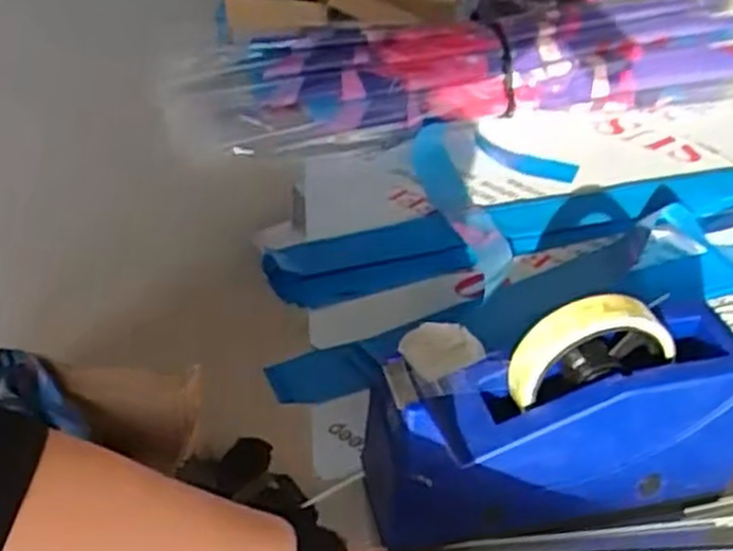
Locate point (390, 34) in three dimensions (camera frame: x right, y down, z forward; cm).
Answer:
(2.3, -22.9, 81.4)

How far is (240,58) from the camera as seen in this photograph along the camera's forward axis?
2.559 ft

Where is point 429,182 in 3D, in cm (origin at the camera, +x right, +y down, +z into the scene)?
(6.0, -8.9, 81.6)

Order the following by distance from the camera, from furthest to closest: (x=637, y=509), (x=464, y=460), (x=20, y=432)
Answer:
(x=637, y=509)
(x=464, y=460)
(x=20, y=432)

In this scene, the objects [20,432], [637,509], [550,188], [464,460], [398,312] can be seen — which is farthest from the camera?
[550,188]

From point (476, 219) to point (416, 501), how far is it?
332 millimetres

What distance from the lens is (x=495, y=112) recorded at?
2.768ft

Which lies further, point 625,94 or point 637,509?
point 625,94

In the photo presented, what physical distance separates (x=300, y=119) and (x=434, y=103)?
132 mm

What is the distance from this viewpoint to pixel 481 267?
661 millimetres

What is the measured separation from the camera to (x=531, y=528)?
1.503 feet

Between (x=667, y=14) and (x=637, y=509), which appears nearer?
(x=637, y=509)

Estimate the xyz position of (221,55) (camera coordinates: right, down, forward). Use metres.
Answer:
(-0.132, -0.201, 0.782)

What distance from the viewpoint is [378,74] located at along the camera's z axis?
787 millimetres

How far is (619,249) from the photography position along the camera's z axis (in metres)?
0.682

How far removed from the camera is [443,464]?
41.7 centimetres

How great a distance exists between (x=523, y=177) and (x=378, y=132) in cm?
14.6

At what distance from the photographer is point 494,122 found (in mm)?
850

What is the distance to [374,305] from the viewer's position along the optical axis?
64.1cm

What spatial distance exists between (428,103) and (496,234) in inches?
7.23

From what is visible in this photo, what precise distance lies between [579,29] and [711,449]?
0.521 m

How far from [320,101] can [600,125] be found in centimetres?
29.3

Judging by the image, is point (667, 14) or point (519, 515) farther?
point (667, 14)
